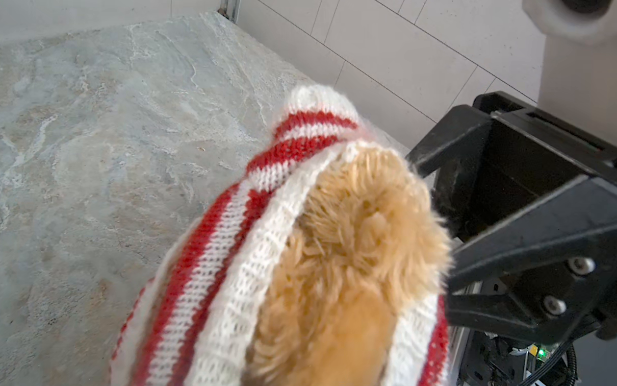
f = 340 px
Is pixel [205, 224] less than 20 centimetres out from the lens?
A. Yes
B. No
A.
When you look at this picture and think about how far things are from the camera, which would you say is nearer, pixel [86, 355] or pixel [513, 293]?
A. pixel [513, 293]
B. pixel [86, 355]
A.
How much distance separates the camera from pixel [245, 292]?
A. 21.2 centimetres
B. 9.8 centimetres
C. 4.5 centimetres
B.
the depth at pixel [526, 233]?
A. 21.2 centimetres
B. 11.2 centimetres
B.
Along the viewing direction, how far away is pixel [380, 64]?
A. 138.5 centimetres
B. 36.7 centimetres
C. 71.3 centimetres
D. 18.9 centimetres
C.
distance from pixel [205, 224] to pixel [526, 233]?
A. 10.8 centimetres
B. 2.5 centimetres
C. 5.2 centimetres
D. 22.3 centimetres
A.
